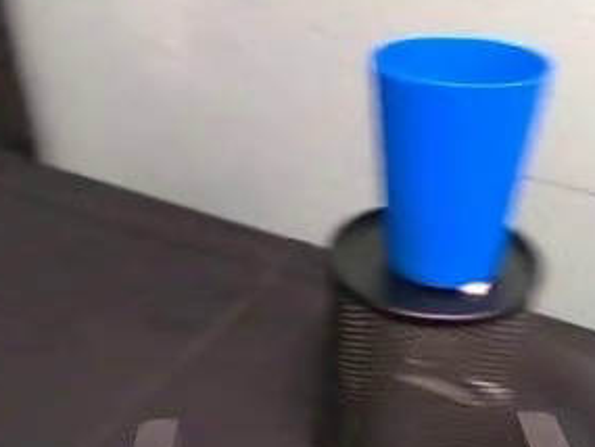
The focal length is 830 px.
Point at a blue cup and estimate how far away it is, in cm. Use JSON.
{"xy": [462, 99], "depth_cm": 26.3}
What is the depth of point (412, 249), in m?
0.301
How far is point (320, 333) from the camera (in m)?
0.436
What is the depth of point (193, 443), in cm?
36.3
